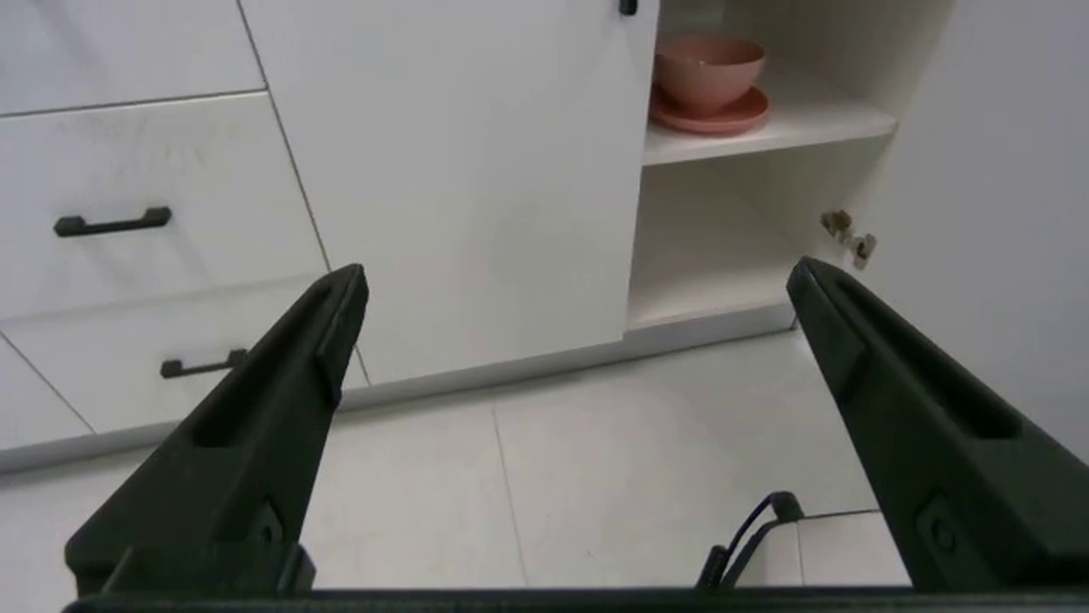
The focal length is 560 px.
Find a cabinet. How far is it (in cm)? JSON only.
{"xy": [461, 172], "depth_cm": 61.4}
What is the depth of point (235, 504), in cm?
7.2
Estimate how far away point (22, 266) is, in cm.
57.6
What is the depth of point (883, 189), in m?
0.778
